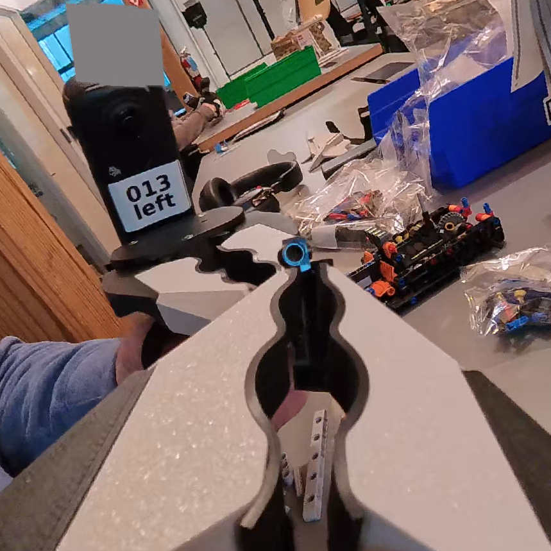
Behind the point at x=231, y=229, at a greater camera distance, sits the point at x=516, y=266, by 12.0 cm.
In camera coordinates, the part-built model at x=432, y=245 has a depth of 43.1 cm.
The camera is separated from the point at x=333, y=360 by 10.4 cm.
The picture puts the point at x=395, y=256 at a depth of 42.3 cm.
